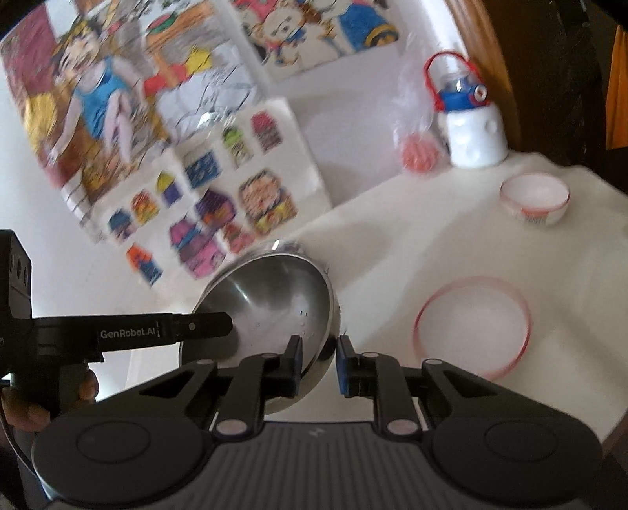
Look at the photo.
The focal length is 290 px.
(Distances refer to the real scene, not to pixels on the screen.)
point-to-point distance pixel <131, 289>–pixel <460, 363> - 53 cm
range pixel <175, 122> to pixel <310, 416> - 43 cm
depth at pixel <131, 289> - 46 cm
pixel <175, 122>/pixel <486, 345> farther from lens - Pixel <175, 122>
pixel <229, 142> depth - 41 cm
pixel <431, 36> z distance from camera - 39 cm
pixel <310, 416> z distance from camera - 23 cm
pixel <460, 363> depth value - 20 cm
